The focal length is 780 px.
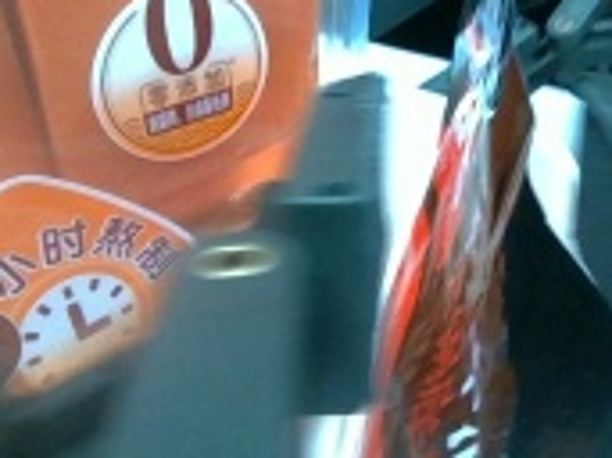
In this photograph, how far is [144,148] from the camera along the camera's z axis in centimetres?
15.2

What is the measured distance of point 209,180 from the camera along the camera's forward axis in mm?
165

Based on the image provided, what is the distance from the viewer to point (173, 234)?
16.5cm

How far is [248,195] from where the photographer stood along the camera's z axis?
0.569 ft

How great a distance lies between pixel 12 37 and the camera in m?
0.129

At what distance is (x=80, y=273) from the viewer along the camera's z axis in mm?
155

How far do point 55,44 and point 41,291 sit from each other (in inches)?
1.80

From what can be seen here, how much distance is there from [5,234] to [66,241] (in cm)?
1.1

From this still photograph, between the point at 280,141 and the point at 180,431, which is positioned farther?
the point at 280,141

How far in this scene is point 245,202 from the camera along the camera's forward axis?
0.174m

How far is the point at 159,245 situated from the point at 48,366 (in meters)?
0.030

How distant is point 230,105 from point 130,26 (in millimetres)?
27

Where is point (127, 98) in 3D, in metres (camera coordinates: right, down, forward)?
(-0.031, -0.024, 0.145)

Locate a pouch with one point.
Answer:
[481,338]

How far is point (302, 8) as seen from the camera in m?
0.158

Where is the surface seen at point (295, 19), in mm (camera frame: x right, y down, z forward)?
(-2, -43, 158)

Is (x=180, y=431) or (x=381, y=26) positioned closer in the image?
(x=180, y=431)
